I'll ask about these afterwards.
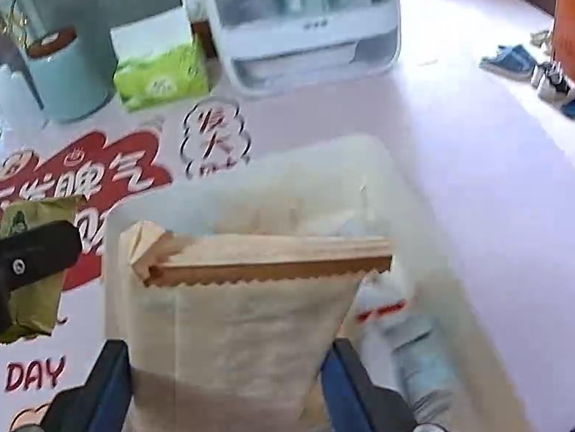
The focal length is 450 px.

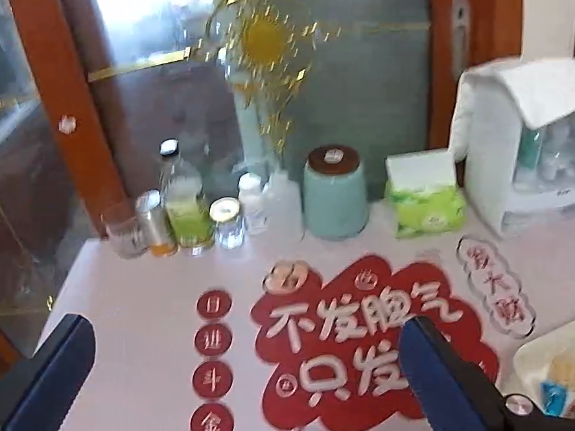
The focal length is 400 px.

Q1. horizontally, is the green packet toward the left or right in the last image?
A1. Right

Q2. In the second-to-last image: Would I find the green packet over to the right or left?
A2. Left

